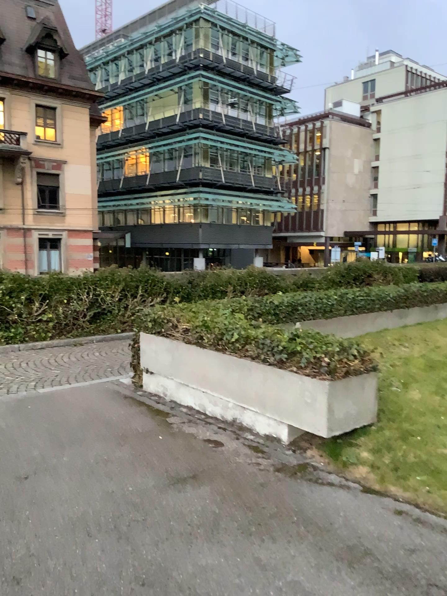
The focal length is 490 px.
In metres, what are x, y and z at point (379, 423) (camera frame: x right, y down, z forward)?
(1.27, 1.07, 4.00)

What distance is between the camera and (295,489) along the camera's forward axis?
3.16 m

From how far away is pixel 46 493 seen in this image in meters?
3.14

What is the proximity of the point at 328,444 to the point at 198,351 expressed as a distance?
5.19ft

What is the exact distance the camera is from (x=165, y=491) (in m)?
3.16

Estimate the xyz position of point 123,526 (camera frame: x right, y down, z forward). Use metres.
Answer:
(-0.55, 1.31, 2.75)

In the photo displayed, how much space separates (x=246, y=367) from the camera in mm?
4266

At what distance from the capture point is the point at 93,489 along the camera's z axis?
3.19 m

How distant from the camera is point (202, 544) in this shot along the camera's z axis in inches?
101

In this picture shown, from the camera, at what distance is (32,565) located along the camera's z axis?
2.42 m

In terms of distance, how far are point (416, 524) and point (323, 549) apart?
60 centimetres

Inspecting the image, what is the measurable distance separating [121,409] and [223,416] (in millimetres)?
1036

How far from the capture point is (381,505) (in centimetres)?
292

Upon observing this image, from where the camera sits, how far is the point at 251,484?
3236 millimetres

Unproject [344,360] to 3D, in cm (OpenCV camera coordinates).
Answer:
(94, 54, 381)
